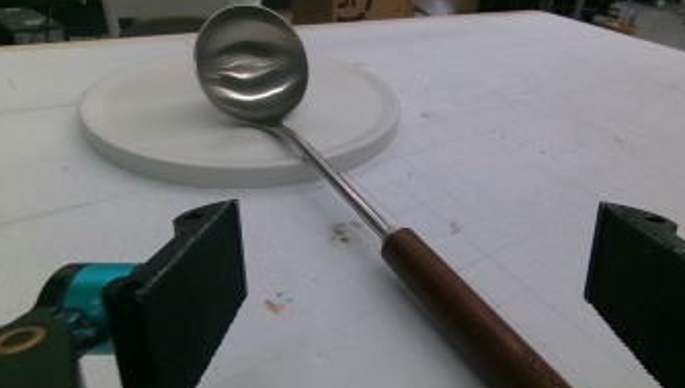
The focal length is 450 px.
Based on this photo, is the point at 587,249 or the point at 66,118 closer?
the point at 587,249

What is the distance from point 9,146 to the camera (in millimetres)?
259

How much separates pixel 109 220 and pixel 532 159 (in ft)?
0.81

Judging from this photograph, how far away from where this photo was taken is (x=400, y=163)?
27.3 cm

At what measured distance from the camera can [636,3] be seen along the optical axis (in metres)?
4.75

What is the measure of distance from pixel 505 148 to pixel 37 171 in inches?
10.87

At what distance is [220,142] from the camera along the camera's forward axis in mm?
261

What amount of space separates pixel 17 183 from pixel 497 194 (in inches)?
9.88

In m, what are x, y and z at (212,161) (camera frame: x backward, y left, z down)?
(-0.242, 0.068, -0.017)

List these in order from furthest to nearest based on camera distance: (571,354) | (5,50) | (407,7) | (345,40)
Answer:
(407,7) → (345,40) → (5,50) → (571,354)

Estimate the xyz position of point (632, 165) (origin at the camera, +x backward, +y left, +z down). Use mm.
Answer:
(-289, -198, -20)

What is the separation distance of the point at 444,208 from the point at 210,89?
15.2 centimetres

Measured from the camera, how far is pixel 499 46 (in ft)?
1.72

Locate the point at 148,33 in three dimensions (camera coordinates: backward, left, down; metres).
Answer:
(-1.200, 0.500, -0.415)

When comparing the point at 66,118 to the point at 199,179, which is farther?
the point at 66,118

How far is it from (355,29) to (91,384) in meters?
0.48

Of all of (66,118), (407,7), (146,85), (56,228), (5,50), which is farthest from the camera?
(407,7)

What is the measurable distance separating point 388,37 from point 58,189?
0.39 meters

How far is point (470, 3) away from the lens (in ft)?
10.82

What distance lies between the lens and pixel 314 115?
0.987 ft

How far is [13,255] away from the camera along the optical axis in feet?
0.62

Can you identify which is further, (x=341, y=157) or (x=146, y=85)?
(x=146, y=85)

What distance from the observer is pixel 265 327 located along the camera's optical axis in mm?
166
